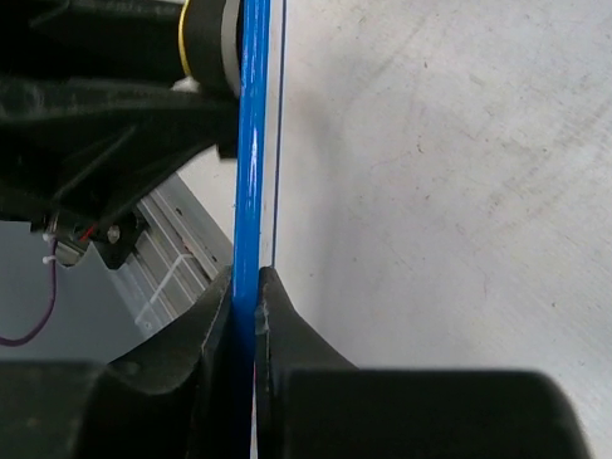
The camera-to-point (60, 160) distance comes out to 17.4 cm.
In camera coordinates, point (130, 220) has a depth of 49.1 cm.
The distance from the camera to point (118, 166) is 18.2 cm.
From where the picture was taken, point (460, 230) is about 31.1 cm away.
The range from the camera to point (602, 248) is 26.8 cm.
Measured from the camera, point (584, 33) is 28.3 cm away.
